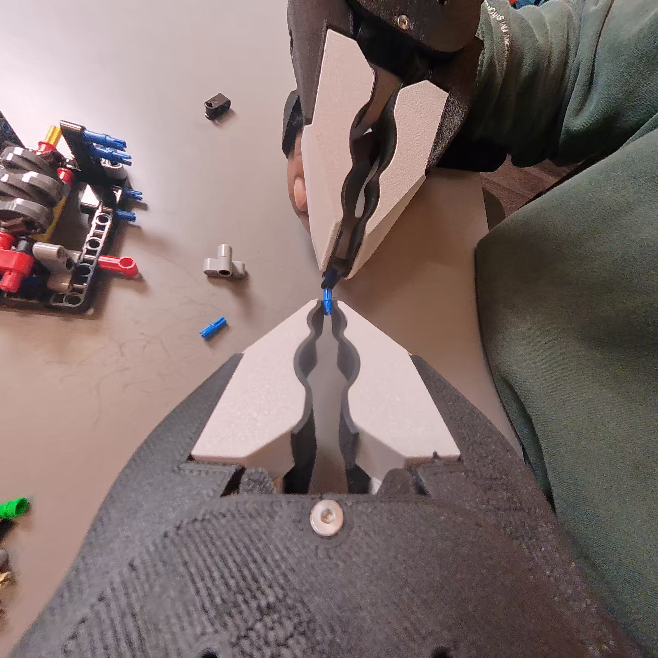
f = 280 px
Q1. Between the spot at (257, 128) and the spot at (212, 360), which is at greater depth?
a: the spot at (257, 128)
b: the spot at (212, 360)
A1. a

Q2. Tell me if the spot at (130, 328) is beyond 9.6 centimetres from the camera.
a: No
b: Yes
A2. b

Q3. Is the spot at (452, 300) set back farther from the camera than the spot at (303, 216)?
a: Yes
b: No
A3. a

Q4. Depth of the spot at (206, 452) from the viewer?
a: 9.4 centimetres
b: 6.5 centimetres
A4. b

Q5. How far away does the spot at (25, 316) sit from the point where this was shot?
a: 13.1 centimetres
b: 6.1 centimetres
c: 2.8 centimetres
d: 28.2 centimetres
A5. a

